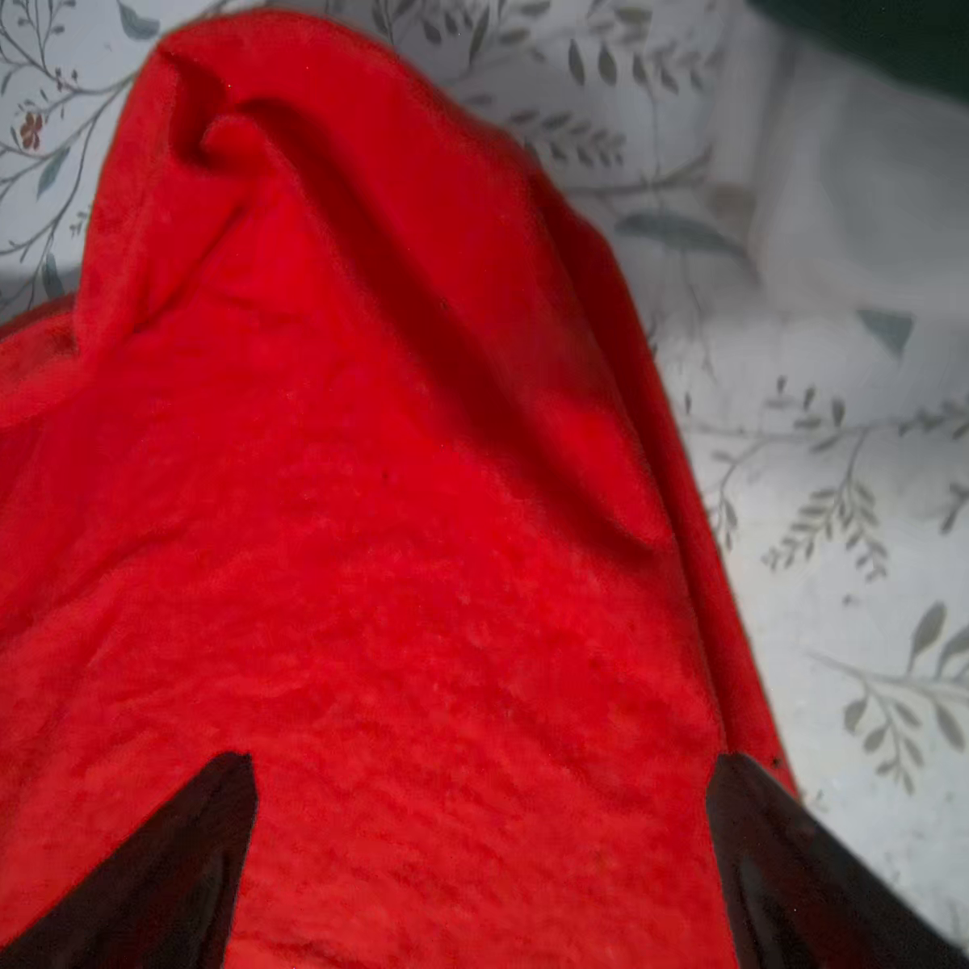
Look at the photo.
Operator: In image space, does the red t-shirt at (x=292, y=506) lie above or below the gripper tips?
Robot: above
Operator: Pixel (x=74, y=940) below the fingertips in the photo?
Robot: yes
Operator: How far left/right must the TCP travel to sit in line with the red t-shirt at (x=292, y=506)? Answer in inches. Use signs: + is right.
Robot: -2.7
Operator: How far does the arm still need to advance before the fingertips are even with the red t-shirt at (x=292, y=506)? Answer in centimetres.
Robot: 11.6
